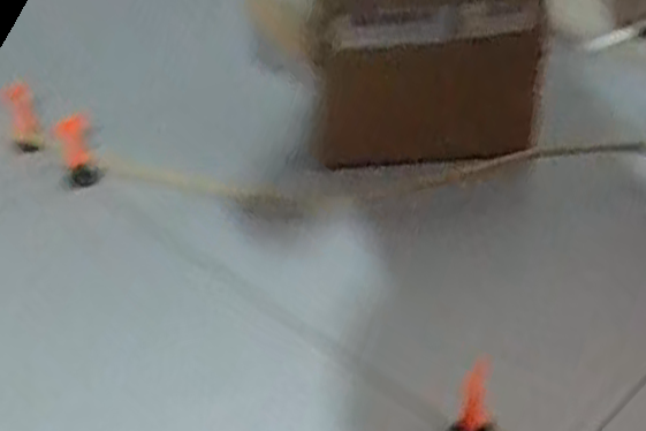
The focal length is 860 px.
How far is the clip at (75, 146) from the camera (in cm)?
85.6
